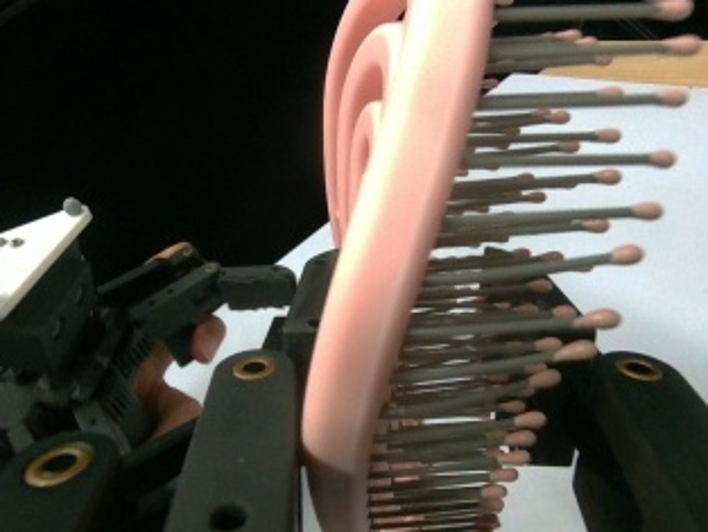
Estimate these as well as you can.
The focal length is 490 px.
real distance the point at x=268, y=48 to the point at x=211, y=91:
14 cm.
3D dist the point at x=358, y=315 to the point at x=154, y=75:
99 cm.
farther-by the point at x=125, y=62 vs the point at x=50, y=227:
68 cm.
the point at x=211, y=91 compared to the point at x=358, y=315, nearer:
The point at x=358, y=315.
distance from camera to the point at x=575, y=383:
8 cm.
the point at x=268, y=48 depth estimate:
98 cm.
